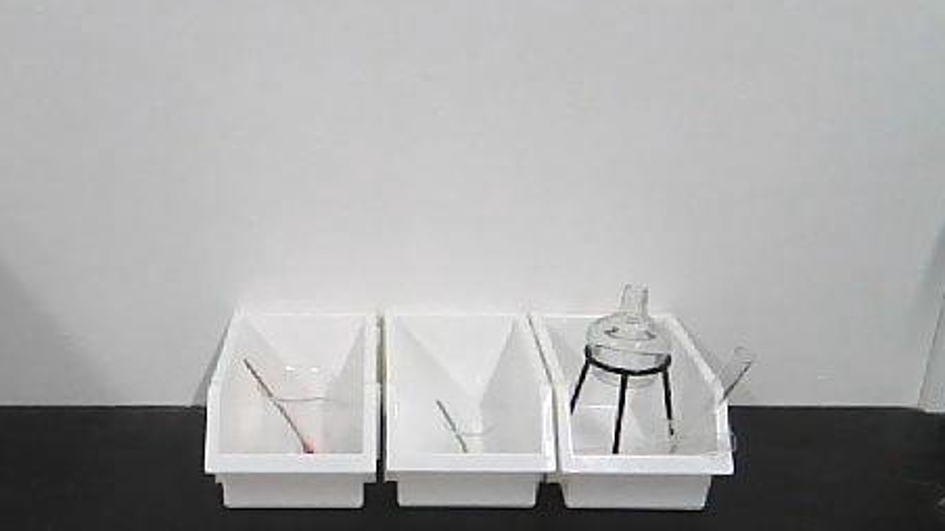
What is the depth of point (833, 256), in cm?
109.4
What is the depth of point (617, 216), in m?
1.062
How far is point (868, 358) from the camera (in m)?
1.139
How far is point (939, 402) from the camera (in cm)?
112.9
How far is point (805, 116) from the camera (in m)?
1.034
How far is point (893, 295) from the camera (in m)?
1.105
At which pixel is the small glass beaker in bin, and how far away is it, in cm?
(297, 385), 111.7 cm
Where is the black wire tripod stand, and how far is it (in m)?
(655, 368), 1.047 m
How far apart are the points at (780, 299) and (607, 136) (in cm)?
26.9
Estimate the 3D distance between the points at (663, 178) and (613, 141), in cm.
6.6
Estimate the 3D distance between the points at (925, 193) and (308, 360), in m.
0.663
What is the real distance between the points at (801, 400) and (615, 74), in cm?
43.3
